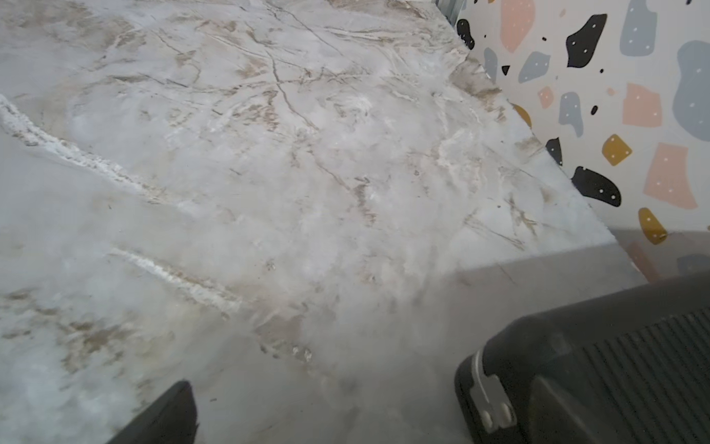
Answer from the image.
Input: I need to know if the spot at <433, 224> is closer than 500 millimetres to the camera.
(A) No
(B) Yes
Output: B
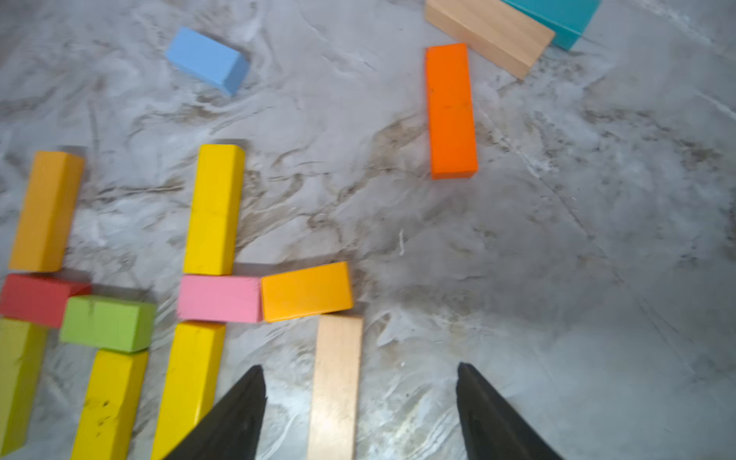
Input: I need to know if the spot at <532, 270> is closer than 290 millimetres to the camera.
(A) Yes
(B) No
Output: A
